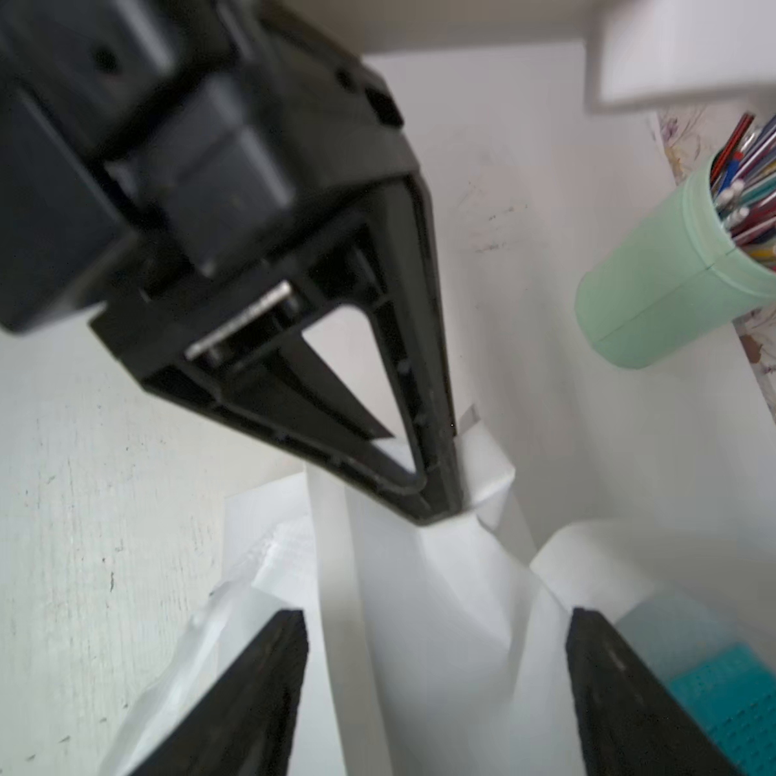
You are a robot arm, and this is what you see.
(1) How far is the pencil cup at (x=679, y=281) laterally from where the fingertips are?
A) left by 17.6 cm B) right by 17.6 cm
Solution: B
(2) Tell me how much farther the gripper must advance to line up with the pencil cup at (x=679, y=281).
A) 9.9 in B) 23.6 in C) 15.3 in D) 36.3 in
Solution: A
